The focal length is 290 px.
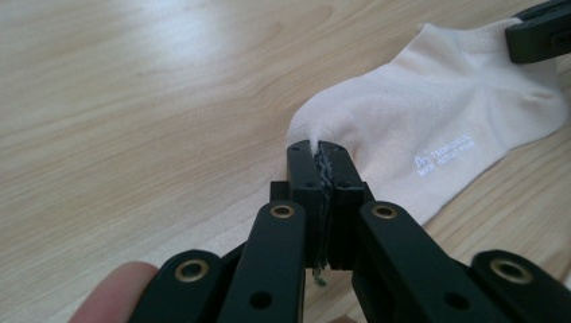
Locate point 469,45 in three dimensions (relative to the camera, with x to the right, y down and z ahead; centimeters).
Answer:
(11.3, -7.2, 17.9)

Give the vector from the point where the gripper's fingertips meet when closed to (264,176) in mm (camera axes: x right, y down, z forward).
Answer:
(-20, 0, 32)

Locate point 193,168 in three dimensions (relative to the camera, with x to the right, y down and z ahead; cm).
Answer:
(-4.6, 0.4, 14.5)

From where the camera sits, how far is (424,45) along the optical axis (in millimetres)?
175

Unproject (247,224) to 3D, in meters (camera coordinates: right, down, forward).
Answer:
(-0.018, 0.028, 0.133)

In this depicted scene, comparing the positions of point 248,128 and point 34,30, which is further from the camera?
point 34,30

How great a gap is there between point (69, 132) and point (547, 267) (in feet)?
0.792

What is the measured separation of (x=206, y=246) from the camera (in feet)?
0.417

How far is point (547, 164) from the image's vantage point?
0.533ft

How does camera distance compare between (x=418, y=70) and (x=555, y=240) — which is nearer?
(x=555, y=240)

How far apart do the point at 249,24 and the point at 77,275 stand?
17.3 centimetres

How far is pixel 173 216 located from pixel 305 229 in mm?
85

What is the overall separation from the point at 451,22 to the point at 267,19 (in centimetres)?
14.0

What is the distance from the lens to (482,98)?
171 millimetres

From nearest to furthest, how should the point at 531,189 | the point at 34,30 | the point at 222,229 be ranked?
the point at 222,229 < the point at 531,189 < the point at 34,30

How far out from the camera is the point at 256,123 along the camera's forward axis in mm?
161

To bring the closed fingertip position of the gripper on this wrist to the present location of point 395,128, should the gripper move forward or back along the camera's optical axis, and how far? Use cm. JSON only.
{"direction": "forward", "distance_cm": 2.7}

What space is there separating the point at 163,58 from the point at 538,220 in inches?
8.84

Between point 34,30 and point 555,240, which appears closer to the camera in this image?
point 555,240

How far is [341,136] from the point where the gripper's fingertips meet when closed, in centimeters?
2.5

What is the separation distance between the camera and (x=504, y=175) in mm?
157

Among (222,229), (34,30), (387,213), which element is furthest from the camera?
(34,30)

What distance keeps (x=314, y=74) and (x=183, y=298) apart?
15.5 centimetres

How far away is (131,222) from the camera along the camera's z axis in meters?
0.130

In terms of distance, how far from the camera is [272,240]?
0.214 ft

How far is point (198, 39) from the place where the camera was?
189mm

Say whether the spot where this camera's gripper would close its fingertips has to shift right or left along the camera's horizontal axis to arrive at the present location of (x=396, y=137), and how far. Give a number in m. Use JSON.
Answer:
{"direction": "right", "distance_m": 0.044}
